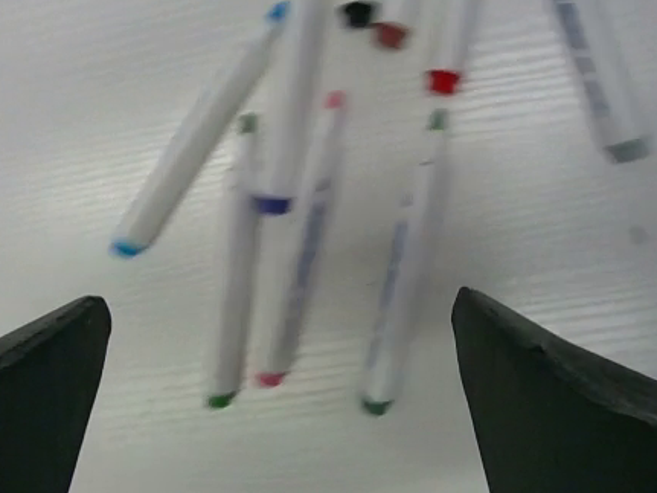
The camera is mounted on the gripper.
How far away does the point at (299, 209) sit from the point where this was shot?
0.217 m
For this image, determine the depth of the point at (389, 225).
0.213 m
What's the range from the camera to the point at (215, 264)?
0.229 m
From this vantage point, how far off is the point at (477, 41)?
0.198 m
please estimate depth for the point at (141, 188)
0.230 m
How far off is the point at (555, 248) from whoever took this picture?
0.207 m
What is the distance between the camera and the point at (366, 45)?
0.204 m
